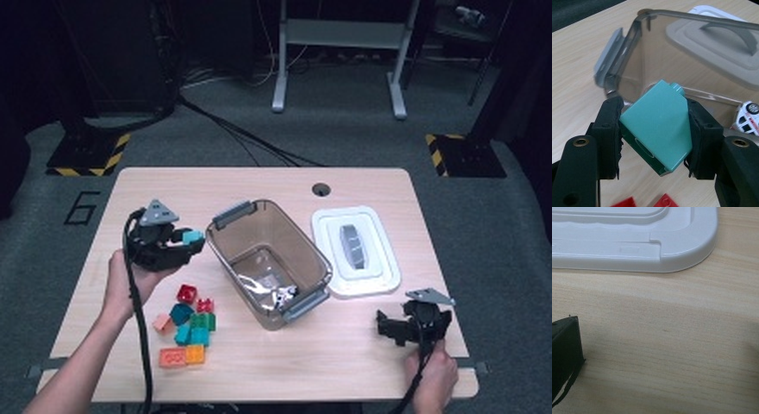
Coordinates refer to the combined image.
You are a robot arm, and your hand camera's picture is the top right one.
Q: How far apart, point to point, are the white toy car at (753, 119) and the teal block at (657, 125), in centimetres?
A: ~22.4 cm
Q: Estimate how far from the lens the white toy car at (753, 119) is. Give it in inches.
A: ~10.7 in
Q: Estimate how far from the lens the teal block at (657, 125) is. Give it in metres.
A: ~0.090 m
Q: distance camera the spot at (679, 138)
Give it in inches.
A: ~3.5 in
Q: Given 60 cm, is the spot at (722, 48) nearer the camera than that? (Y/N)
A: Y
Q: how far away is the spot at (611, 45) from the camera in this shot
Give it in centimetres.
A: ~22.3 cm
